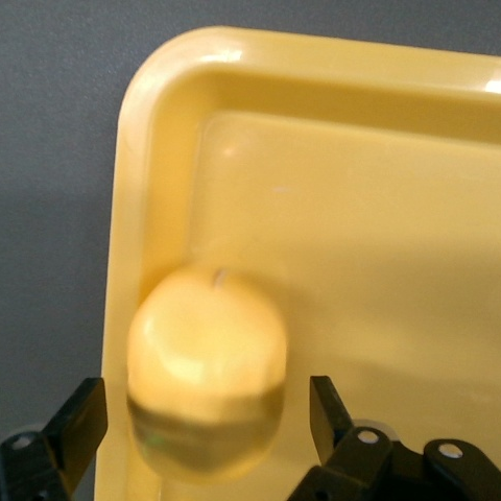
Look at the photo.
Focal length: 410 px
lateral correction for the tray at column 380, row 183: Right
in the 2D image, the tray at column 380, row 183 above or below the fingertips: Above
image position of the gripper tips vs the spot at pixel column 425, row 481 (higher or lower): Higher
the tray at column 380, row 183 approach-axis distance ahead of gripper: 1.0 cm
